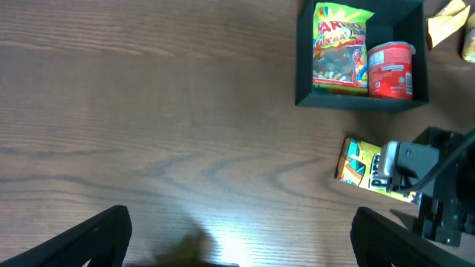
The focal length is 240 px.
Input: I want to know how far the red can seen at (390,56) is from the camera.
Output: Approx. 15.8 inches.
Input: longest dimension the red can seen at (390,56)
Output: Approx. 3.8 inches.
